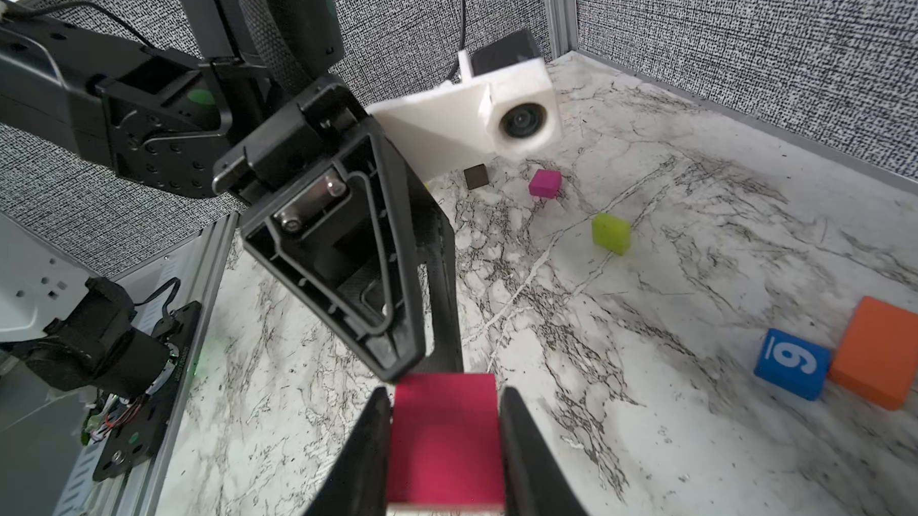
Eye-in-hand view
Is it correct to say that the blue numbered cube @ <791, 363> sits nearer to the camera than the crimson wood block @ <444, 437>?
No.
A crop window starts centred on the image; to move it farther from the blue numbered cube @ <791, 363>, should it slide left or right?
Left.
Towing the crimson wood block @ <444, 437> and the blue numbered cube @ <791, 363> away from the lens together, is the crimson wood block @ <444, 437> the trailing one?
Yes.
With the camera held level facing north, which way from centre lies the blue numbered cube @ <791, 363>, east or west?
East.
